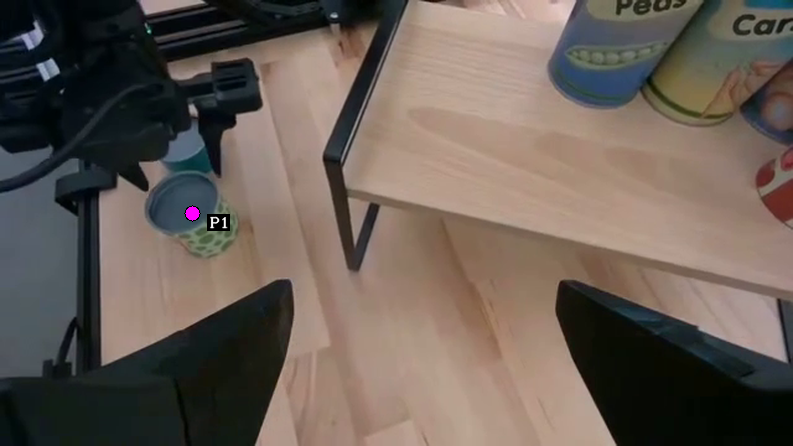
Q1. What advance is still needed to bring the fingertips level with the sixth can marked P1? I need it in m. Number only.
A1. 0.249

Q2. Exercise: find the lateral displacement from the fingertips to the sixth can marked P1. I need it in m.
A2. 0.194 left

